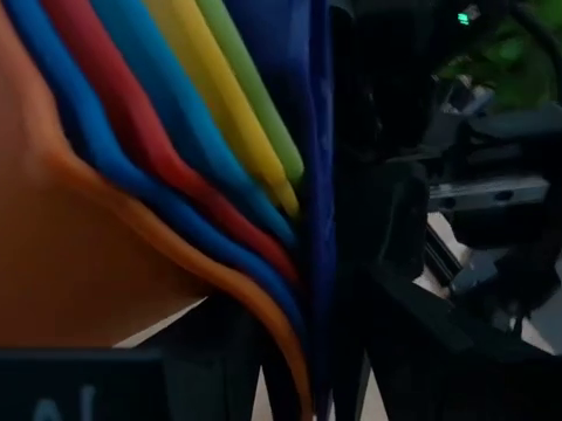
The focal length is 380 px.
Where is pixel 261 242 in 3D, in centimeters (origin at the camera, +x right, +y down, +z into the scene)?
(-0.4, 0.7, 8.4)

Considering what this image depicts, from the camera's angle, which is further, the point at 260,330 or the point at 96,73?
the point at 260,330

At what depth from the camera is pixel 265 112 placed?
0.079 meters

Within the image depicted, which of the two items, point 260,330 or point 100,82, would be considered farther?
point 260,330

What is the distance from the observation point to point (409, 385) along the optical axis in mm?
73

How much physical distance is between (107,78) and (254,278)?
0.157ft

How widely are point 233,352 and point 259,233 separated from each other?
27mm

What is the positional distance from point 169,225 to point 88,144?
0.021 metres

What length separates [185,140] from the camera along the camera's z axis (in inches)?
2.82

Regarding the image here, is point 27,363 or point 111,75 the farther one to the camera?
point 111,75

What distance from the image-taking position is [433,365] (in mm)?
64

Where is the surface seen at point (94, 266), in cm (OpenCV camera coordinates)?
(-4.0, 1.2, 8.1)

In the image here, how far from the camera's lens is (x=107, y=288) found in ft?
0.278

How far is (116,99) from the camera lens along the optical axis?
0.066 m

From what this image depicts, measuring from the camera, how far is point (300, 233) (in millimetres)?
91

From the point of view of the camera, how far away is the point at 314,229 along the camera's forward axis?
0.091 metres

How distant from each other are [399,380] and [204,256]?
48 millimetres
